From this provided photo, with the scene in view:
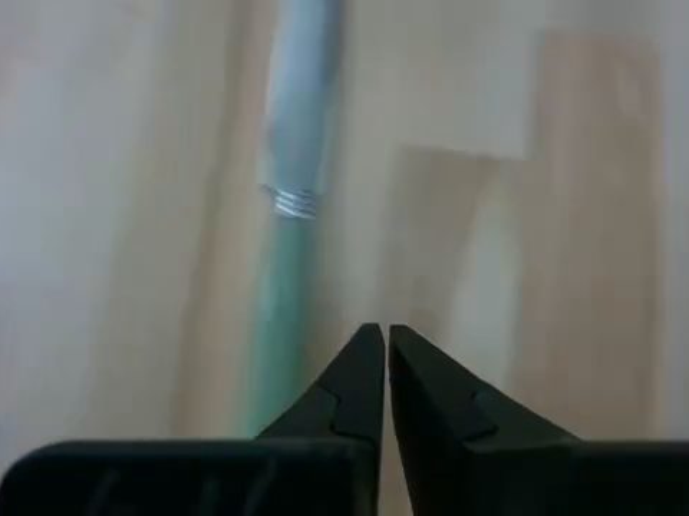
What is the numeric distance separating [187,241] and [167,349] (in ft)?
0.113

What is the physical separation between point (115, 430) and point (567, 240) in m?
0.153

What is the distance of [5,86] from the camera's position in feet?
0.523

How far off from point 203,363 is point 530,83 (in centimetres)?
14.1

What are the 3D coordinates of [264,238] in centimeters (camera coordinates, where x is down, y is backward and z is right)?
(-0.6, -14.9, -2.6)

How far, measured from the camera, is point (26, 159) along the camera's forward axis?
0.155 metres

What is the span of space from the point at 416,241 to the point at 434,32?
75 mm

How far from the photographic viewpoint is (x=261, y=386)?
141 millimetres

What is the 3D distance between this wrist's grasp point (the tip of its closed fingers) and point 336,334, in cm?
3.7

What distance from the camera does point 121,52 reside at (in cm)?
16.1

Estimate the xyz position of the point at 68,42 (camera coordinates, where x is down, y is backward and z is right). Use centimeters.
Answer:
(-7.6, -16.2, -9.7)

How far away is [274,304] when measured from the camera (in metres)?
0.146

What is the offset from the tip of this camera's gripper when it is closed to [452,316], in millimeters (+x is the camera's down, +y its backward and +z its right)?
(-2, -35, 24)

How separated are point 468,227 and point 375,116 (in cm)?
4.8

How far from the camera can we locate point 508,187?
0.151 metres

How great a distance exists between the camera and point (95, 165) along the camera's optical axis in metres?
0.154

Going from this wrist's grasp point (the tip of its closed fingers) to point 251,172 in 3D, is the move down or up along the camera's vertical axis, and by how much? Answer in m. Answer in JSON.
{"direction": "up", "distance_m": 0.048}

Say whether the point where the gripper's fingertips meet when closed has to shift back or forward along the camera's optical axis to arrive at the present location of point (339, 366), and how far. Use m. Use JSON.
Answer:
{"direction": "back", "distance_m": 0.029}

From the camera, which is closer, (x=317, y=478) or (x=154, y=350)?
(x=317, y=478)

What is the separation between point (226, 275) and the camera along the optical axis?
14.7 cm

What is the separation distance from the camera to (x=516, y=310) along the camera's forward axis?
5.68 inches

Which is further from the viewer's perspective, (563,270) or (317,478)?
(563,270)

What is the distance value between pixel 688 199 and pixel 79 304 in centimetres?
19.8

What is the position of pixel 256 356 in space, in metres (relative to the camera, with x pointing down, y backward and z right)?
(0.030, -0.143, -0.027)
